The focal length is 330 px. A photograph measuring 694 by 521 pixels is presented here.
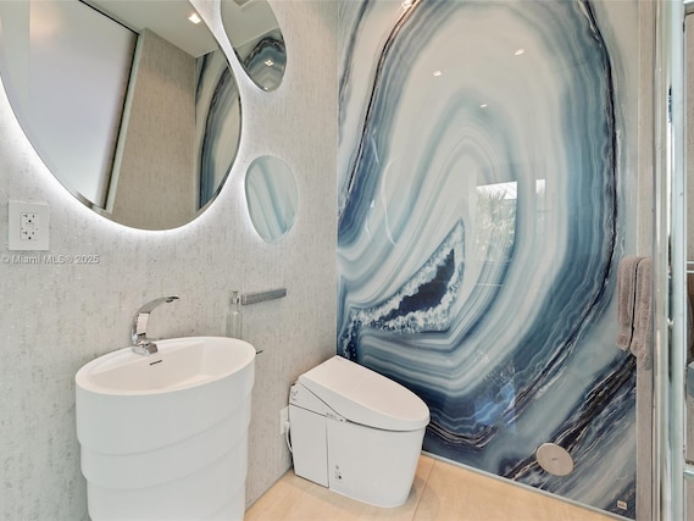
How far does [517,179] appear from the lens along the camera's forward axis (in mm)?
1672

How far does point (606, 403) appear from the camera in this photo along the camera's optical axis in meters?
1.53

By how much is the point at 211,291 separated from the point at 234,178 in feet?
1.55

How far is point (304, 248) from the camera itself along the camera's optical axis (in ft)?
5.86

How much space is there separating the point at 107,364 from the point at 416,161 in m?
1.70

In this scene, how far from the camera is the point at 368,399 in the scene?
1.51m

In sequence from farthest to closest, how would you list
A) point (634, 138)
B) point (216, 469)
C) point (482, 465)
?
point (482, 465)
point (634, 138)
point (216, 469)

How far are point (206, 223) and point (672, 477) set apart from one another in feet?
4.40

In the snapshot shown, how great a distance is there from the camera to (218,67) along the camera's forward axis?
1.27 meters

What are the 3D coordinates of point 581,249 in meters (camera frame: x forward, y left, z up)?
(1.56, -1.08, 0.05)

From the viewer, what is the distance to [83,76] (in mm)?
884

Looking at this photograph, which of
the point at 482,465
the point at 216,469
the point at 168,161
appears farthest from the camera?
the point at 482,465

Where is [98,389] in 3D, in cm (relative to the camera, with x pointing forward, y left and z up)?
(72, 57, -30)

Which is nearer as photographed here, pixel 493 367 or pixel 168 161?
pixel 168 161

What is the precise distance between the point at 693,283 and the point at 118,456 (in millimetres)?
1270

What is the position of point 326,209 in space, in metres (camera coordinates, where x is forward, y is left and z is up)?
(1.99, 0.13, 0.31)

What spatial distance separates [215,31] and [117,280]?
39.8 inches

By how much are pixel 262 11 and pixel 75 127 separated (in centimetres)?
105

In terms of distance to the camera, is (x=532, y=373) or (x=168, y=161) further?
(x=532, y=373)

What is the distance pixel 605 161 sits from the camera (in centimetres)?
152

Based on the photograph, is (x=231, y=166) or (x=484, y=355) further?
(x=484, y=355)

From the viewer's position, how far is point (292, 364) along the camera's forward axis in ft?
5.54

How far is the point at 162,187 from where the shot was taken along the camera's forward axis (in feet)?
3.61
